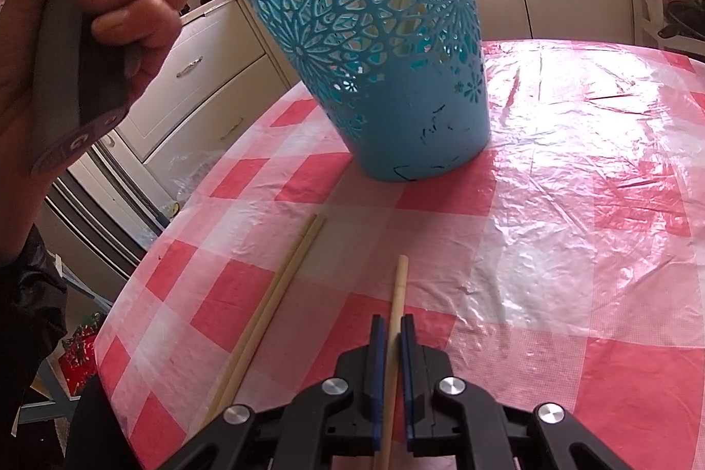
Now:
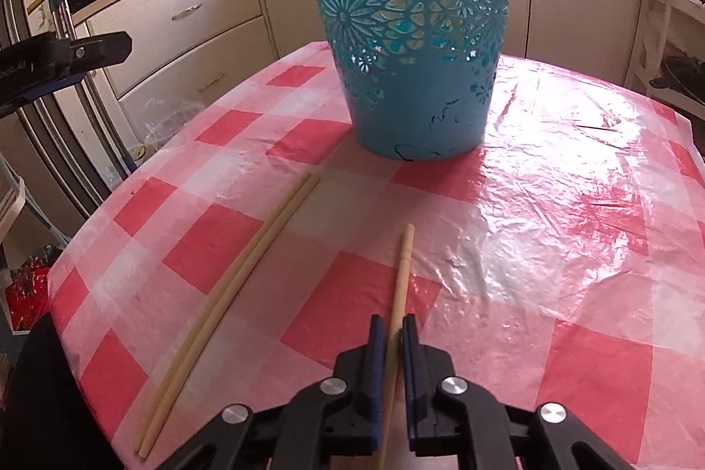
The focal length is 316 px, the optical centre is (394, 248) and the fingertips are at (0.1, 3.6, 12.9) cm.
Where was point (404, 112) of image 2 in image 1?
[392, 132]
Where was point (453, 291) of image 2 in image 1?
[468, 322]
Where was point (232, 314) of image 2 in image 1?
[254, 369]
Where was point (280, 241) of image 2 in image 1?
[292, 290]
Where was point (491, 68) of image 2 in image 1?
[474, 61]
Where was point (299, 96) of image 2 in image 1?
[302, 132]
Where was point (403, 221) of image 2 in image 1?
[407, 251]
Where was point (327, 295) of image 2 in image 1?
[339, 341]
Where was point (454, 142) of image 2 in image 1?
[456, 151]
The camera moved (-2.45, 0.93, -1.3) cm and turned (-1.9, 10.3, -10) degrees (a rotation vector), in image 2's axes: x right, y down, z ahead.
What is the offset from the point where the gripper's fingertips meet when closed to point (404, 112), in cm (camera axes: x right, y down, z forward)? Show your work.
Match in image 1: (392, 132)
Lens distortion: small
Corrected for the turn = (392, 132) rotated by (1.9, -10.3, 10) degrees = (356, 115)
Disparity in x = 356 − 404 = -48 px
Pixels from centre = 356 − 394 = -38 px
Depth = (focal length × move right − pixels from centre × move ahead) ÷ disparity = (316 × (-2.45) − (-38) × (-1.3)) ÷ (-48) = (-774.2 − 49.4) ÷ (-48) = -823.6 ÷ (-48) = 17.2 cm
Right of the camera ≈ 0.6 cm
Down from the camera ≈ -7.9 cm
From the fingertips = (right, down, depth) − fingertips = (0.6, -7.9, 17.2) − (0.1, 3.6, 12.9) = (0.5, -11.5, 4.3) cm
Between the fingers? no
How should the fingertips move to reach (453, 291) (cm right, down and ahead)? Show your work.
Match in image 1: (468, 322)
Lens distortion: small
Corrected for the turn = (468, 322) rotated by (1.9, -10.3, 10) degrees = (397, 316)
Disparity in x = 397 − 453 = -56 px
Pixels from centre = 397 − 394 = 3 px
Depth = (focal length × move right − pixels from centre × move ahead) ÷ disparity = (316 × (-2.45) − 3 × (-1.3)) ÷ (-56) = (-774.2 − (-3.9)) ÷ (-56) = -770.3 ÷ (-56) = 13.8 cm
Right of the camera = (x − centre x) × depth ÷ focal length = (453 − 394) × 13.8 ÷ 316 = 2.6 cm
Down from the camera = (y − centre y) × depth ÷ focal length = (291 − 248) × 13.8 ÷ 316 = 1.9 cm
From the fingertips = (right, down, depth) − fingertips = (2.6, 1.9, 13.8) − (0.1, 3.6, 12.9) = (2.5, -1.7, 0.9) cm
Between the fingers? maybe
